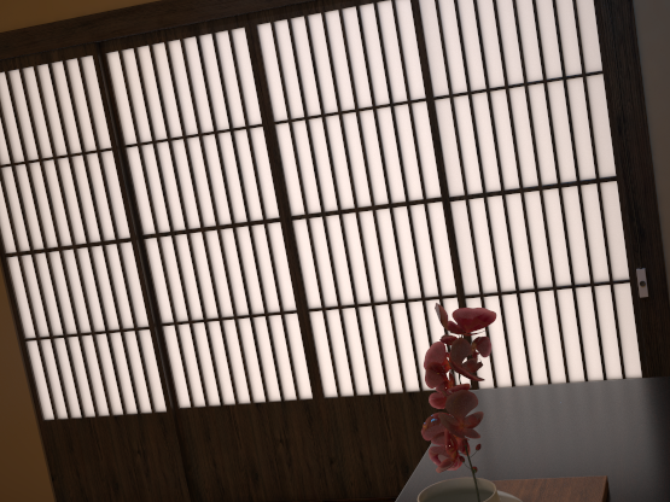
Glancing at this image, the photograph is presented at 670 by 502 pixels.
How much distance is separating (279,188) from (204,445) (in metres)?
1.19

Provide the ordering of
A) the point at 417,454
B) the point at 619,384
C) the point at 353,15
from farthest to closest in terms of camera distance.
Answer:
the point at 353,15
the point at 417,454
the point at 619,384

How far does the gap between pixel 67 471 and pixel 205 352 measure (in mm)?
2081

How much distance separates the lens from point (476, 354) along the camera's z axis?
60.4 inches

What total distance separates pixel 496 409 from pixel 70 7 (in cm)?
281

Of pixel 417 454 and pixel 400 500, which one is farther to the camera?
pixel 417 454

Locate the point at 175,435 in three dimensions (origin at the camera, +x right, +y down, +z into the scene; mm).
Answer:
(-677, 785, 4596)

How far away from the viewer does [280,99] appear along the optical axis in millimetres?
6367

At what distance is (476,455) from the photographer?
201cm

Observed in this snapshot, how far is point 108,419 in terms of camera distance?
4.69 meters

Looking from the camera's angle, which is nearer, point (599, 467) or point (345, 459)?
point (599, 467)

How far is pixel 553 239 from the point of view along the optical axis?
18.5ft

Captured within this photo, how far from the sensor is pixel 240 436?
453 centimetres

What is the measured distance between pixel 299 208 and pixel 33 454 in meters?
2.25

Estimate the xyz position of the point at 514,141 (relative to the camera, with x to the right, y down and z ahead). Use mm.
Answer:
(656, -398, 3872)

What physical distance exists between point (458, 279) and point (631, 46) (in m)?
1.06

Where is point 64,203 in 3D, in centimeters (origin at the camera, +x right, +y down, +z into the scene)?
(-113, -20, 453)

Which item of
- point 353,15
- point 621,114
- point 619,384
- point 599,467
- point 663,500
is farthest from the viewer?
point 353,15

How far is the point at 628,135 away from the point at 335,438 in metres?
1.70

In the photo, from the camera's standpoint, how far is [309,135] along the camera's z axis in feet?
13.6

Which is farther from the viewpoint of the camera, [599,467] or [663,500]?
[599,467]

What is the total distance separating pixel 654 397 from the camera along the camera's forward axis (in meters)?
2.14

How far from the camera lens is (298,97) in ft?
20.7
